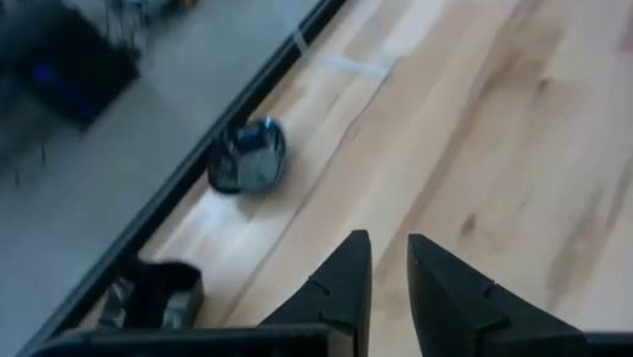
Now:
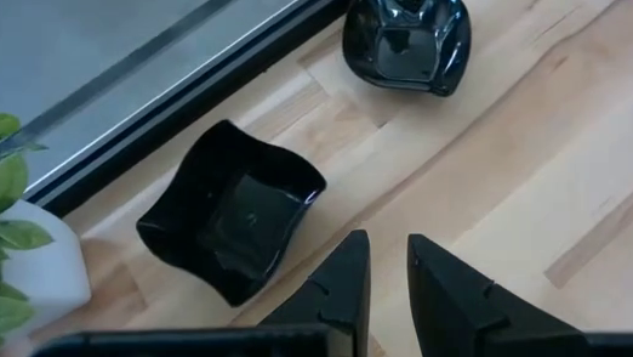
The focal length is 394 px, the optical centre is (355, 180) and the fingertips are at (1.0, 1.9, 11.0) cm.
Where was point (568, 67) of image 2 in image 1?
[361, 136]
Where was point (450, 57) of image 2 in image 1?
[281, 162]
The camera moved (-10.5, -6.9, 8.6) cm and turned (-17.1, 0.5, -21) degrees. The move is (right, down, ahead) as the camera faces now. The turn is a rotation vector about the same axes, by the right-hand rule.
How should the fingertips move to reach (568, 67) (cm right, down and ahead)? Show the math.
In image 1: (361, 136)
Lens distortion: small
Corrected for the turn = (361, 136) rotated by (17.1, -0.5, 21) degrees = (397, 17)
Shift in x = 397 − 568 = -171 px
Pixels from centre = 397 − 355 = 42 px
Depth = (focal length × move right − pixels from centre × move ahead) / shift = (394 × (-10.5) − 42 × 8.6) / (-171) = (-4137 − 361.2) / (-171) = -4498.2 / (-171) = 26.3 cm
Right of the camera ≈ 14.4 cm
Down from the camera ≈ -7.6 cm
From the fingertips = (right, down, depth) − fingertips = (14.4, -7.6, 26.3) − (1.0, 1.9, 11.0) = (13.4, -9.5, 15.3) cm
If I closed now, would that point be between the fingertips? no
